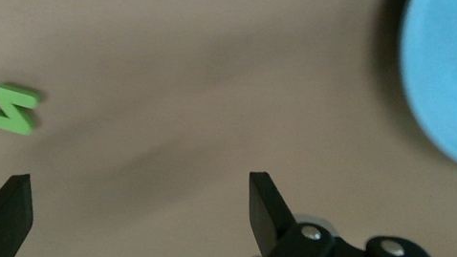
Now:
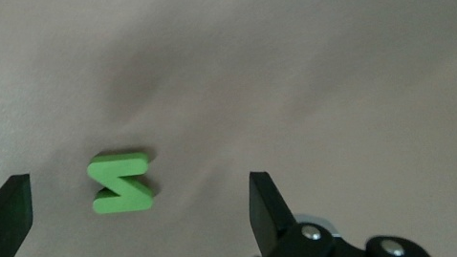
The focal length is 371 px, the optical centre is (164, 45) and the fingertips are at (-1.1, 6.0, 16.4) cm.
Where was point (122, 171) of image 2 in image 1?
[16, 101]
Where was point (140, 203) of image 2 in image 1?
[21, 129]
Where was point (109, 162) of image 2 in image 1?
[9, 91]
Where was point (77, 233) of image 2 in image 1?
out of view
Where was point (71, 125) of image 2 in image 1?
out of view
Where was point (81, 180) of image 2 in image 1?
out of view
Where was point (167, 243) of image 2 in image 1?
[32, 164]
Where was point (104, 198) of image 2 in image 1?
out of view
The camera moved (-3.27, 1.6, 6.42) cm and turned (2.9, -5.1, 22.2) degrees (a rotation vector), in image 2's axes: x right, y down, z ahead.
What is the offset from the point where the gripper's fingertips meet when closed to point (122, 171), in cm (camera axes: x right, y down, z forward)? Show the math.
Same point in image 1: (16, 101)
Lens distortion: small
With the camera's turn undone = (16, 101) rotated by (-2.9, 5.1, -22.2) degrees = (85, 163)
Disparity in x = 85 - 122 = -37 px
Pixels from centre = 85 - 164 = -79 px
Depth = (focal length * move right - pixels from centre * move ahead) / disparity = (371 * (-3.27) - (-79) * 6.42) / (-37) = (-1213.17 - (-507.18)) / (-37) = -705.99 / (-37) = 19.1 cm
Right of the camera = (x - centre x) * depth / focal length = (122 - 164) * 19.1 / 371 = -2.2 cm
Down from the camera = (y - centre y) * depth / focal length = (171 - 45) * 19.1 / 371 = 6.5 cm
Offset = (right, down, depth) - fingertips = (-2.2, 6.5, 19.1) - (-1.1, 6.0, 16.4) = (-1.1, 0.5, 2.7) cm
Would closing now pinch that exact spot? no
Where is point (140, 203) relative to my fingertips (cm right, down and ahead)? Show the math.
Same point in image 1: (21, 129)
Lens distortion: small
With the camera's turn undone = (21, 129) rotated by (-2.9, 5.1, -22.2) degrees = (100, 188)
Disparity in x = 100 - 140 = -40 px
Pixels from centre = 100 - 164 = -64 px
Depth = (focal length * move right - pixels from centre * move ahead) / disparity = (371 * (-3.27) - (-64) * 6.42) / (-40) = (-1213.17 - (-410.88)) / (-40) = -802.29 / (-40) = 20.1 cm
Right of the camera = (x - centre x) * depth / focal length = (140 - 164) * 20.1 / 371 = -1.3 cm
Down from the camera = (y - centre y) * depth / focal length = (203 - 45) * 20.1 / 371 = 8.6 cm
Offset = (right, down, depth) - fingertips = (-1.3, 8.6, 20.1) - (-1.1, 6.0, 16.4) = (-0.2, 2.6, 3.7) cm
Would closing now pinch that exact spot? no
